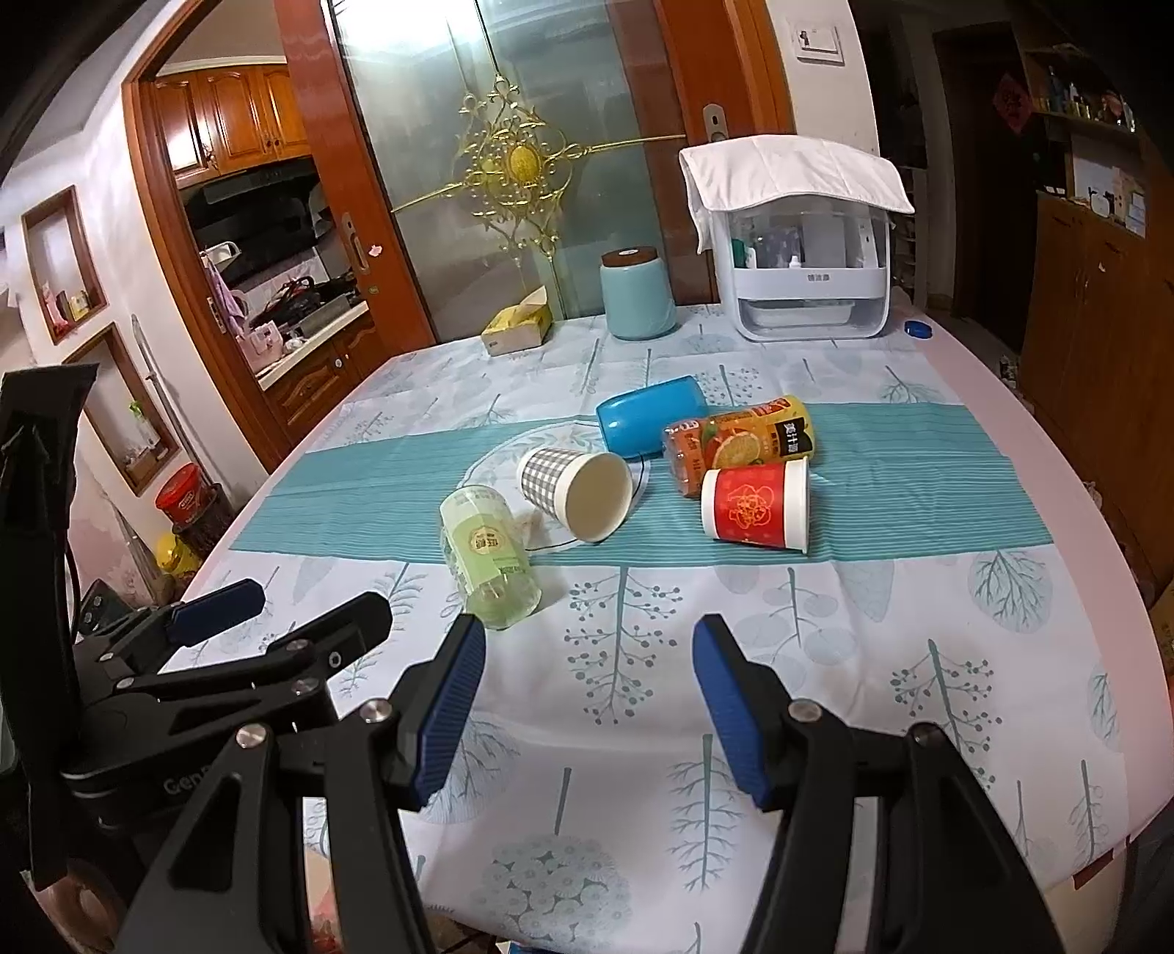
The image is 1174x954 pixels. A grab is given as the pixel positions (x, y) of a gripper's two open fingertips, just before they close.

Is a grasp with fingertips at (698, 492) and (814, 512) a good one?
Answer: Yes

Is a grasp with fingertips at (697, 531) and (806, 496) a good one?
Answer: No

